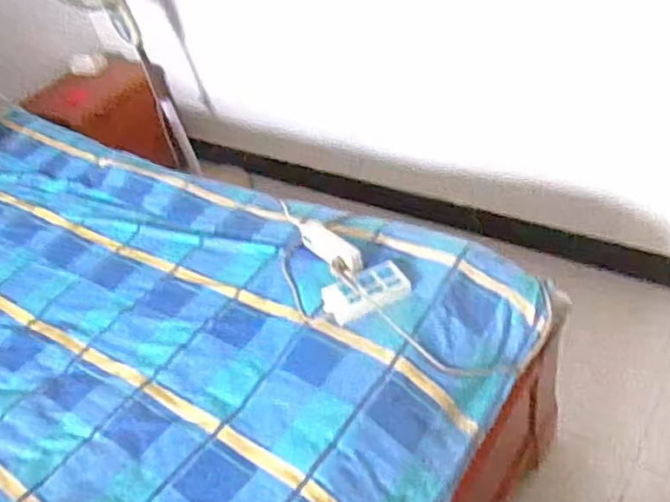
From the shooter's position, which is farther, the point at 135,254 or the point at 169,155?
the point at 169,155

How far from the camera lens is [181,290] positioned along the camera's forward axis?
4.024ft

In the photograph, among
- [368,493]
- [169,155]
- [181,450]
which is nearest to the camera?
[368,493]

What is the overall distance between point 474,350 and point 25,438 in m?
0.772

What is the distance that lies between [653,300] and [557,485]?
0.603 m

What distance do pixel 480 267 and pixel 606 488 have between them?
62.0cm

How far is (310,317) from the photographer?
1089mm

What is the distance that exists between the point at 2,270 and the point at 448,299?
1122mm

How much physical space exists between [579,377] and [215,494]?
0.960 metres

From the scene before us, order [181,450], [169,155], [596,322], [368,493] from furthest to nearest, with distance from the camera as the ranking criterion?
[169,155], [596,322], [181,450], [368,493]

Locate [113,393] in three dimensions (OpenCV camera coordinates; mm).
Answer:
(-389, 250, 1061)

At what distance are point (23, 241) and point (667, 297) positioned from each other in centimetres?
175.0

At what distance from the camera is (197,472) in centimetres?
91.9

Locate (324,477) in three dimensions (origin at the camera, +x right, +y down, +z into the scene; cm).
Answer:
(-1.5, 32.6, 85.7)

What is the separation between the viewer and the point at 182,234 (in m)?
1.403

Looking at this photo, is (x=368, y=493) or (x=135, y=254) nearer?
(x=368, y=493)

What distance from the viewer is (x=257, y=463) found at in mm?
918

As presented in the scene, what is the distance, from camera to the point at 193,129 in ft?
8.677

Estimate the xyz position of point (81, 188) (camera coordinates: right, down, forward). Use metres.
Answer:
(-0.730, -0.179, 1.742)

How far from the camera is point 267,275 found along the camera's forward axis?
4.029 ft

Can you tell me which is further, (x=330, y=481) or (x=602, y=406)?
(x=602, y=406)

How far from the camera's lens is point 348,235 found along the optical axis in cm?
120.6

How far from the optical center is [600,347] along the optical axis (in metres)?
1.493
